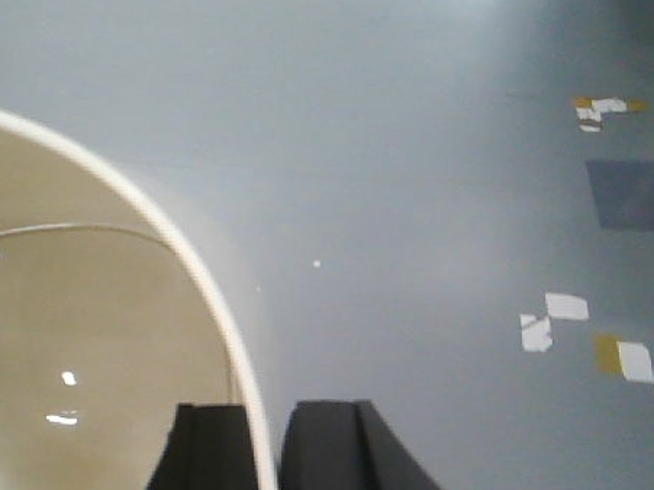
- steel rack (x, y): No steel rack in view.
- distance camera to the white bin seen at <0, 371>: 0.18 m.
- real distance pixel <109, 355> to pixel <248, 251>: 1.21 m.
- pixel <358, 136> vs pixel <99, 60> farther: Pixel <99, 60>.
